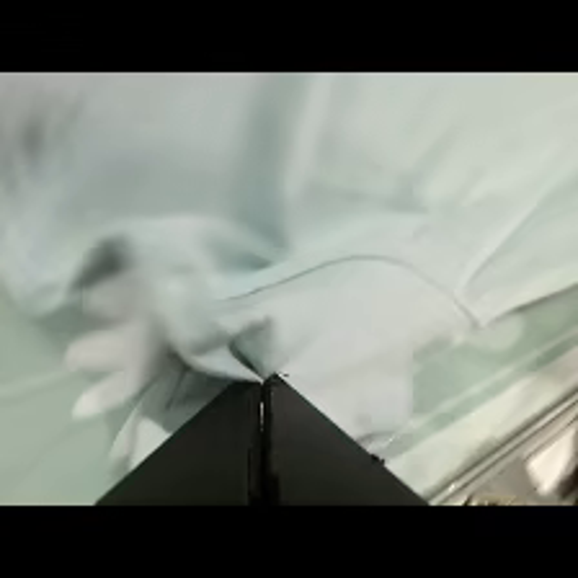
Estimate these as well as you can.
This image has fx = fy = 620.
From the look of it, the point at (x=34, y=352) is 19.5 cm from the camera.
The point at (x=63, y=455) lies at a distance from the point at (x=519, y=427) of about 39.3 cm.
The estimated depth of the point at (x=29, y=424) from the camera is 20.5 cm.
Comparing how far the point at (x=512, y=452) and the point at (x=68, y=370) are from the camera, the nearer is the point at (x=68, y=370).
From the viewpoint of this photo, the point at (x=519, y=427) is 49.6 cm away.
The segment joining the point at (x=34, y=352) and the point at (x=29, y=424) has a length of 2.7 cm.
The point at (x=63, y=455) sits 21.7 cm from the camera.
Relative to the camera, the point at (x=21, y=421) sits at a depth of 20.3 cm.
